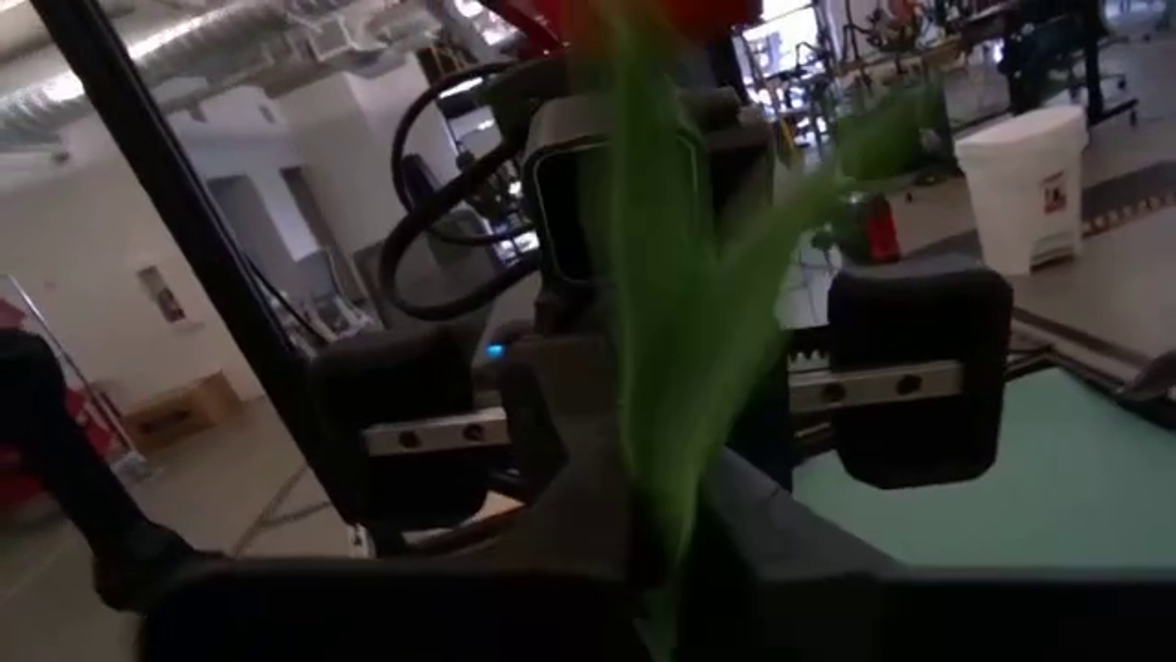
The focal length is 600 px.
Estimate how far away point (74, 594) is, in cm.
302.0
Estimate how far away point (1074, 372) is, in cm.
58.2
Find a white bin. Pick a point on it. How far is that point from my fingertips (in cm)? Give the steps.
Where the fingertips would meet: at (651, 437), depth ≈ 10.9 cm
White bin: at (1018, 157), depth ≈ 240.7 cm
Forward = object depth - fingertip depth = 240.7 - 10.9 = 229.8 cm
Right of the fingertips ≈ 171.8 cm
Down from the fingertips ≈ -74.1 cm
Total distance = sqrt(forward^2 + right^2 + down^2) = sqrt(229.8^2 + 171.8^2 + (-74.1)^2) = 296.3 cm
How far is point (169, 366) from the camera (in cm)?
486.5
